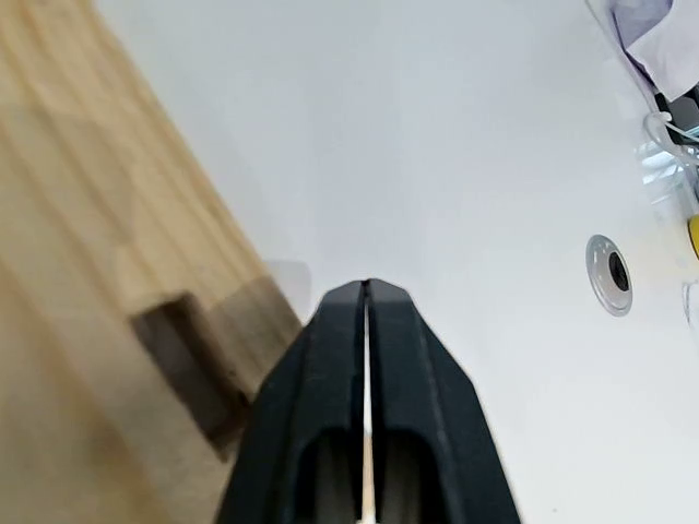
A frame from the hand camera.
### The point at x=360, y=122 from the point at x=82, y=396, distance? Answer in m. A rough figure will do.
Roughly 0.13 metres.

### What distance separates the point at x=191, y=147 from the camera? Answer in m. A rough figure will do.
Roughly 0.11 metres.

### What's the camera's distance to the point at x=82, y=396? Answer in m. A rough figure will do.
Roughly 0.07 metres.

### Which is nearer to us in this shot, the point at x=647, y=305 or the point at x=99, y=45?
The point at x=99, y=45.

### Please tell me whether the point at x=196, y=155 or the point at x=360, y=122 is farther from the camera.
The point at x=360, y=122.

